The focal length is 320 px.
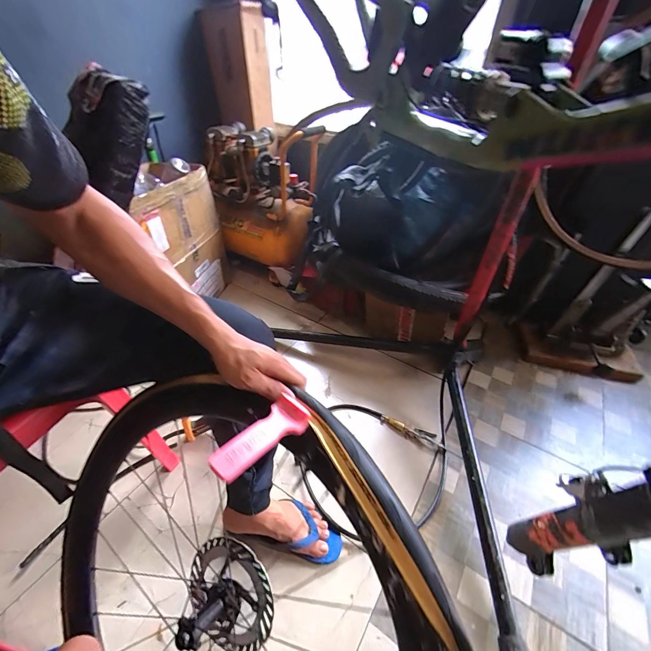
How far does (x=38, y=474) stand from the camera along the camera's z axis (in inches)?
19.16

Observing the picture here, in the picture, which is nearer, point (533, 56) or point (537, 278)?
point (533, 56)

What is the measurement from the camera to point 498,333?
49.30 inches

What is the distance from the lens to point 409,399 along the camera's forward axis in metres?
1.025

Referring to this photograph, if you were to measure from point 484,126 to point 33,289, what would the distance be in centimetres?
64.3

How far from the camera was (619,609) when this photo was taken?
65.1cm

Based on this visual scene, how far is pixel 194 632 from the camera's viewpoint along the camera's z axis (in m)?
0.404

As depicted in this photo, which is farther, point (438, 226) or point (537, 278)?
point (537, 278)

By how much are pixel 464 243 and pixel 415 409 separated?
595 millimetres

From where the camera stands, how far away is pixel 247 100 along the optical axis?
1.358 metres

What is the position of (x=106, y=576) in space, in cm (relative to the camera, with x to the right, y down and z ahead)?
(-45.6, 52.3, 66.9)

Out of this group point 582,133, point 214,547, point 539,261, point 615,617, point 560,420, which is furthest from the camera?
point 539,261

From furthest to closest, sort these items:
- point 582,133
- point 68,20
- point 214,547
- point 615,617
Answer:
point 68,20
point 615,617
point 214,547
point 582,133

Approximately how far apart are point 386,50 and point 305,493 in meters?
0.927

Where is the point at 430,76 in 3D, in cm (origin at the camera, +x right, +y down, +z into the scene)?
(16.5, -39.1, 50.3)

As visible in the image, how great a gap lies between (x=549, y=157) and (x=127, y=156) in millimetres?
893

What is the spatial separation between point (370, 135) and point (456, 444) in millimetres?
828

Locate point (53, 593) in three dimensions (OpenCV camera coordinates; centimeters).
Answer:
(-54.3, 53.6, 64.1)

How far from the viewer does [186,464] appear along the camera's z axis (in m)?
0.842

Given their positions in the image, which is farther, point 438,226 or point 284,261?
point 284,261

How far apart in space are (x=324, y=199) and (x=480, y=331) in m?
0.819

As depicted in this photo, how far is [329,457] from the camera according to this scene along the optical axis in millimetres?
368

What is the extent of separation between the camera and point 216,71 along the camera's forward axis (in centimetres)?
138.1
